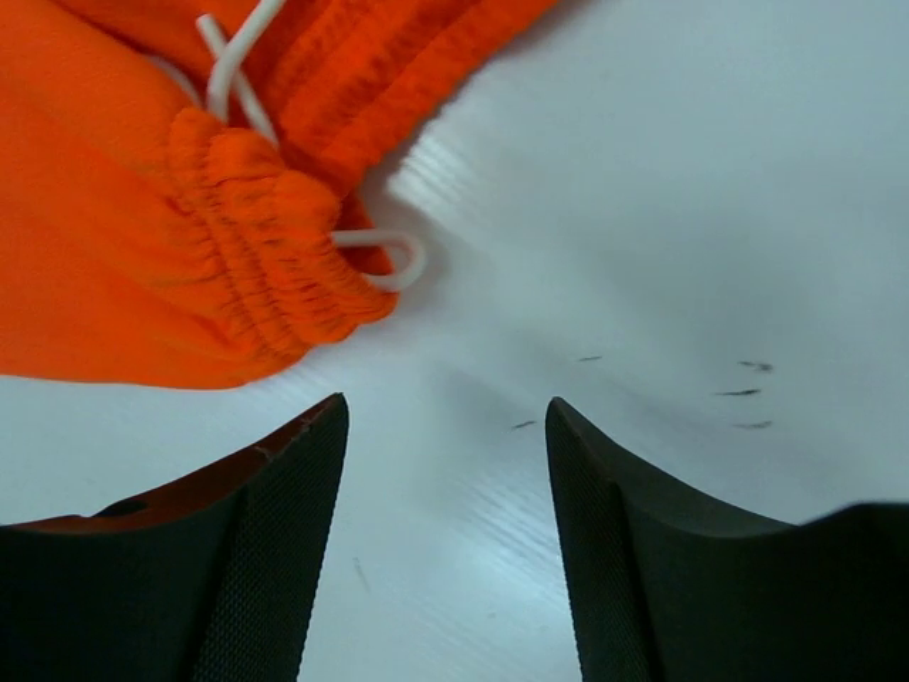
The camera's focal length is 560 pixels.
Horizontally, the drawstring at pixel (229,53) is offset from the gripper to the left.
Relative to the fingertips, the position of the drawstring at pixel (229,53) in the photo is higher.
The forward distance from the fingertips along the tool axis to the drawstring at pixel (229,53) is 97 millimeters.
